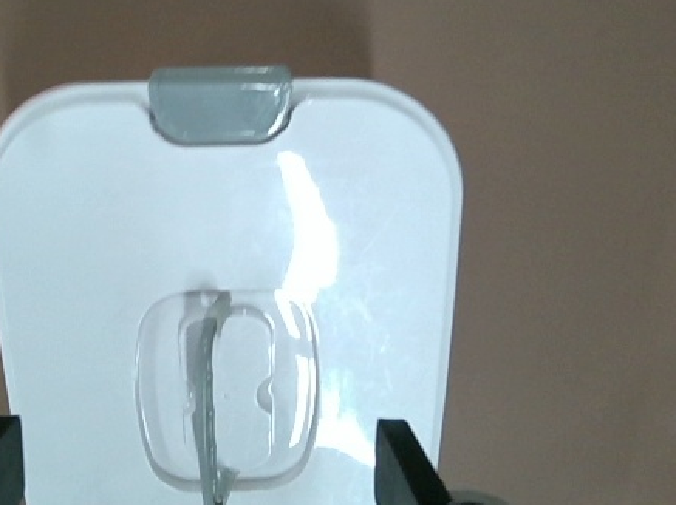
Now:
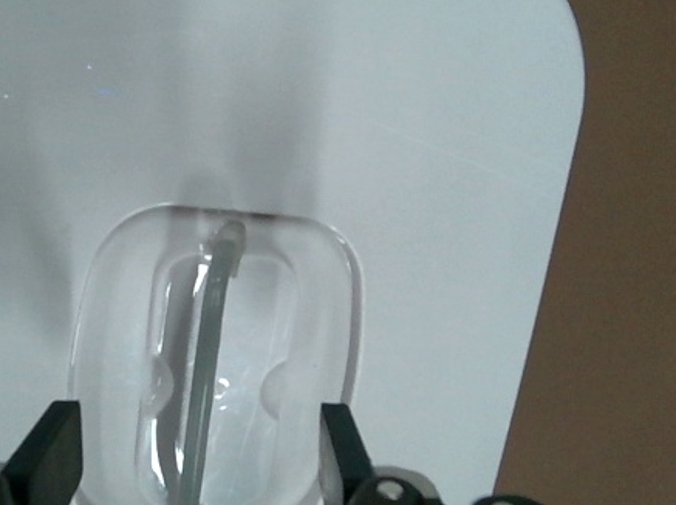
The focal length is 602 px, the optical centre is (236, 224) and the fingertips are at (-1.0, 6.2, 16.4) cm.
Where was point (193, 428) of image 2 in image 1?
[203, 425]
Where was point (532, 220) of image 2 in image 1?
[431, 273]
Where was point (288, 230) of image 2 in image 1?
[261, 296]
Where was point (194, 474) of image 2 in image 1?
[205, 453]
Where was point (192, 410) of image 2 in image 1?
[203, 413]
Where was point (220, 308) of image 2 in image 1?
[209, 356]
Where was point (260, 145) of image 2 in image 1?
[232, 249]
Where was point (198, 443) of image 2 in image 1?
[205, 434]
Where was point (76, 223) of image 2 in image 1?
[126, 307]
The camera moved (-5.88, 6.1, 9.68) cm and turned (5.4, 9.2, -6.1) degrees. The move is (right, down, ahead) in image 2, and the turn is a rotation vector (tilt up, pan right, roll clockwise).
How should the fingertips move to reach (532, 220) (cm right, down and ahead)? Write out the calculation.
In image 1: (431, 273)
Lens distortion: small
With the camera's turn undone = (431, 273) rotated by (-5.4, -9.2, 6.1) degrees = (322, 343)
Parallax in x = 322 - 532 = -210 px
Pixels from centre = 322 - 236 = 86 px
Depth = (focal length * move right - pixels from centre * move ahead) / parallax = (602 * (-5.88) - 86 * 9.68) / (-210) = (-3539.76 - 832.48) / (-210) = -4372.24 / (-210) = 20.8 cm
Right of the camera = (x - centre x) * depth / focal length = (532 - 236) * 20.8 / 602 = 10.2 cm
Down from the camera = (y - centre y) * depth / focal length = (220 - 224) * 20.8 / 602 = -0.1 cm
From the fingertips = (right, down, depth) - fingertips = (10.2, -0.1, 20.8) - (-1.0, 6.2, 16.4) = (11.2, -6.3, 4.4) cm
Would the fingertips close on that exact spot? no
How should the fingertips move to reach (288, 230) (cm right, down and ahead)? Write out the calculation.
In image 1: (261, 296)
Lens distortion: small
With the camera's turn undone = (261, 296) rotated by (-5.4, -9.2, 6.1) degrees = (153, 352)
Parallax in x = 153 - 288 = -135 px
Pixels from centre = 153 - 236 = -83 px
Depth = (focal length * move right - pixels from centre * move ahead) / parallax = (602 * (-5.88) - (-83) * 9.68) / (-135) = (-3539.76 - (-803.44)) / (-135) = -2736.32 / (-135) = 20.3 cm
Right of the camera = (x - centre x) * depth / focal length = (288 - 236) * 20.3 / 602 = 1.8 cm
Down from the camera = (y - centre y) * depth / focal length = (230 - 224) * 20.3 / 602 = 0.2 cm
From the fingertips = (right, down, depth) - fingertips = (1.8, 0.2, 20.3) - (-1.0, 6.2, 16.4) = (2.8, -6.0, 3.9) cm
Would the fingertips close on that exact spot? no
